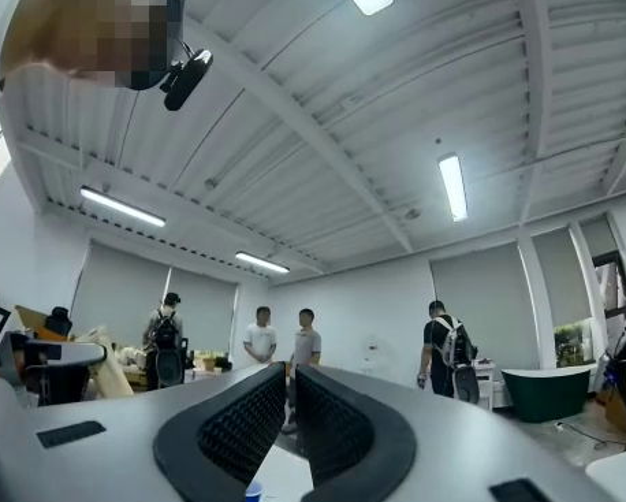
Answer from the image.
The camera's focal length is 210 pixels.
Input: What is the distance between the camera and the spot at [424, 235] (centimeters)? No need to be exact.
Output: 335
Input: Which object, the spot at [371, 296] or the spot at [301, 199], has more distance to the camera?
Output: spot at [371, 296]
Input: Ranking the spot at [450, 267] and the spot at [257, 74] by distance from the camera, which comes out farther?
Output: spot at [450, 267]
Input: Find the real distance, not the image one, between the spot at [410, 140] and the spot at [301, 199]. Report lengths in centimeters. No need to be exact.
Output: 140
